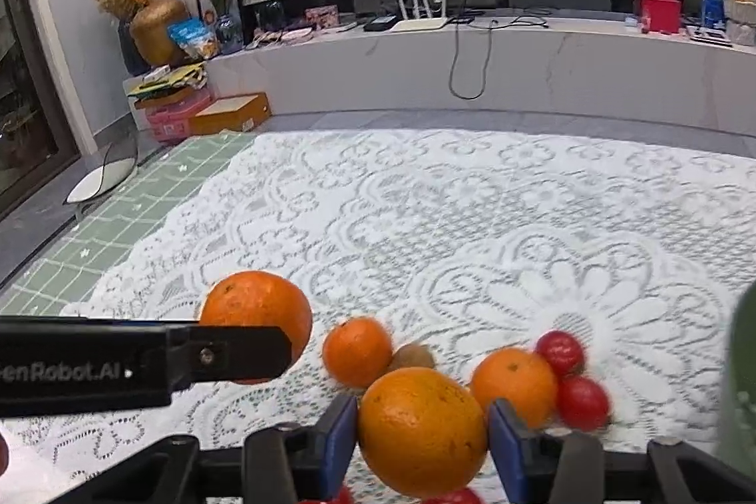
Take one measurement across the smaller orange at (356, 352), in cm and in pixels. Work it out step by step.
Actual size ≈ 4.3 cm
Endpoints: (330, 375), (384, 329)
Size in the image = √((384 − 330)² + (375 − 329)²) = 71 px
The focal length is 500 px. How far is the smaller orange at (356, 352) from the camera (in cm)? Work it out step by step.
Distance from the camera = focal length × actual size / size in the image = 500 × 4.3 / 71 = 30.3 cm
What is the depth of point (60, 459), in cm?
27.7
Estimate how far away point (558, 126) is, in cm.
158.1
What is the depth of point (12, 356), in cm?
7.2
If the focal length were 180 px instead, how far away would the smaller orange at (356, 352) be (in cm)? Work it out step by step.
Distance from the camera = focal length × actual size / size in the image = 180 × 4.3 / 71 = 10.9 cm
